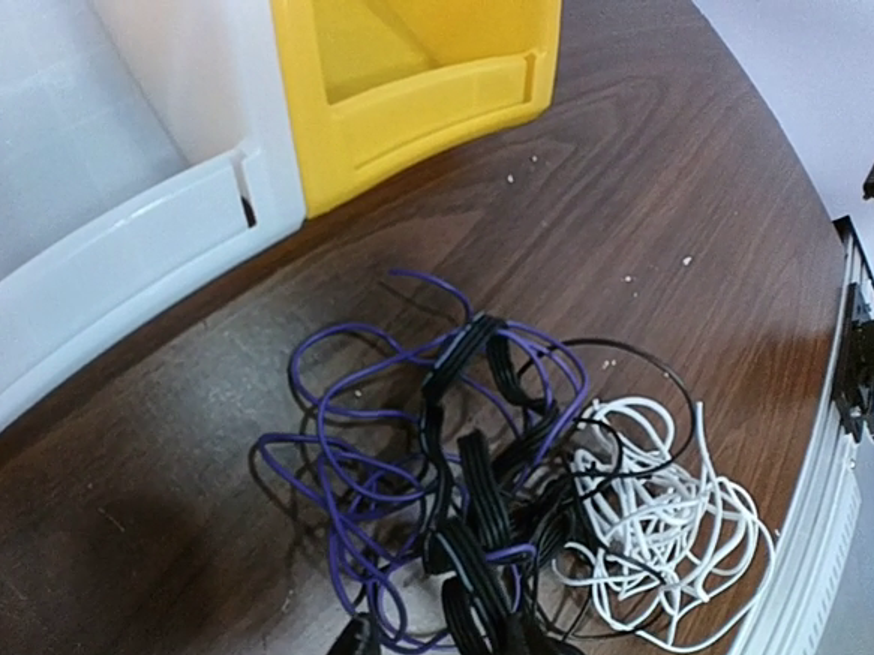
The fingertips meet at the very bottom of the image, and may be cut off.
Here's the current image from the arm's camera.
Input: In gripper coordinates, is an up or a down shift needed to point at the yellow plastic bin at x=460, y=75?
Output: Up
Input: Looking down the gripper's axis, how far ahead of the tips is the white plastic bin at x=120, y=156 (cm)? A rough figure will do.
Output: Approx. 8 centimeters
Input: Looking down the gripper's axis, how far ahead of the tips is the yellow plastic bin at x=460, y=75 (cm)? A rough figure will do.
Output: Approx. 11 centimeters
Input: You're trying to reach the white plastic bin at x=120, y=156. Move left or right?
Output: Left
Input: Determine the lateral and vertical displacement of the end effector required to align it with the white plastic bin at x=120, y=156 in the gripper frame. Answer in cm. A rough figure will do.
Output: 10 centimeters to the left / 10 centimeters up
